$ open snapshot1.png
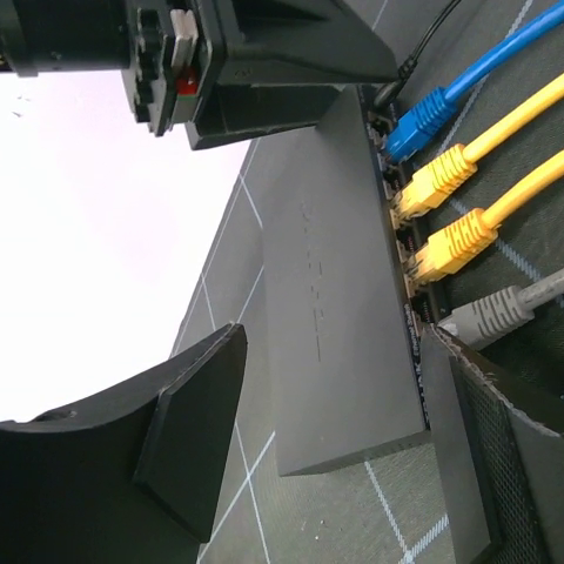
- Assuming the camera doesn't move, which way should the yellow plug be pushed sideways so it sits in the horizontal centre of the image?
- left
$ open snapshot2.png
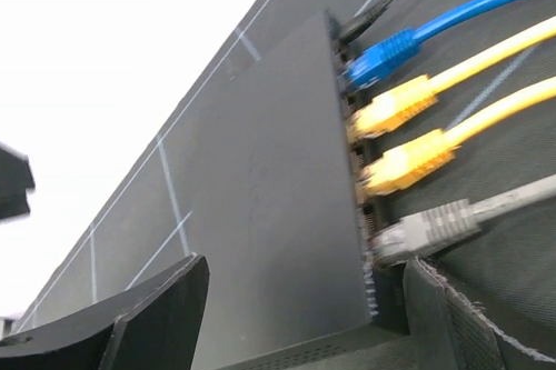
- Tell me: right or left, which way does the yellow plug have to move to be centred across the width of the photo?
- left
